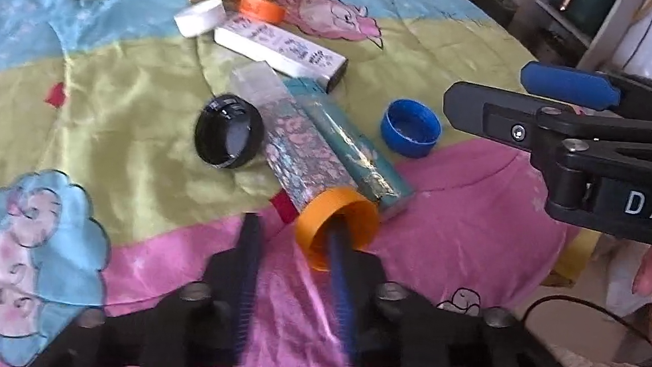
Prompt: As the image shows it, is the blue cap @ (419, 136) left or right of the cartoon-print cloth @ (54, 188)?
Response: right

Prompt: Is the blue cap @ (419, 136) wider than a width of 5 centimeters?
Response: No

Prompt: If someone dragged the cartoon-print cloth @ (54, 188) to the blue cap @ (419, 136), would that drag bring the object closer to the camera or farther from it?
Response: farther

